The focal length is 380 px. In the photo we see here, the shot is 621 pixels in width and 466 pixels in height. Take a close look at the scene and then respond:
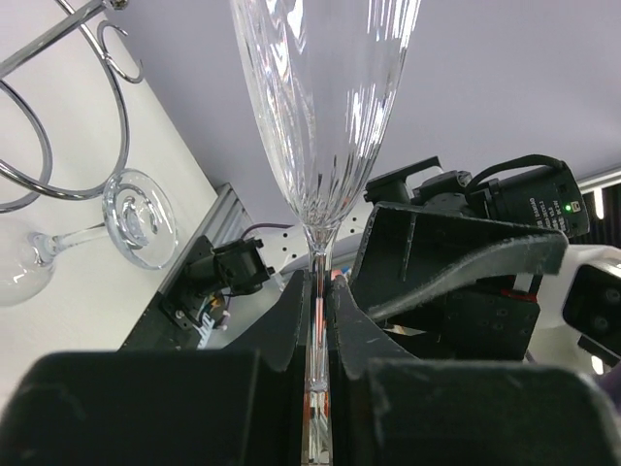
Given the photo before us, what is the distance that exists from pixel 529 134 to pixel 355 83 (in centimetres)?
80.6

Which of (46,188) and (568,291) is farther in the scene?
(568,291)

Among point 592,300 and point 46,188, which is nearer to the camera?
point 46,188

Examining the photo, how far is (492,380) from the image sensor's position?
0.106ft

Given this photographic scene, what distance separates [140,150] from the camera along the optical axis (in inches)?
25.32

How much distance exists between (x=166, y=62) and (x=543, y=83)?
2.429ft

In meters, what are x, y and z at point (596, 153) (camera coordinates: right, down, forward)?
(0.583, -0.166, 0.778)

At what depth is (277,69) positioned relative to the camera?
10.3 centimetres

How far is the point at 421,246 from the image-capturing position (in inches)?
7.85

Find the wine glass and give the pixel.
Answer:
(325,116)

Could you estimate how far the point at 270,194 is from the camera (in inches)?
35.93

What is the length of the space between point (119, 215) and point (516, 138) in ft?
2.57

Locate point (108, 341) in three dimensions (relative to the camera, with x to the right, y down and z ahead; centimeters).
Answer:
(-25.8, 13.4, 46.8)

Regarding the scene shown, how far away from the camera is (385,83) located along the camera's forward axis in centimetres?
10.7

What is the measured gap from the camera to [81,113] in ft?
1.78

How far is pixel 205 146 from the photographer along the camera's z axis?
851 mm

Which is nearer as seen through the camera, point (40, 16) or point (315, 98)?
point (315, 98)

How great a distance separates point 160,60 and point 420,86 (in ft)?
1.71
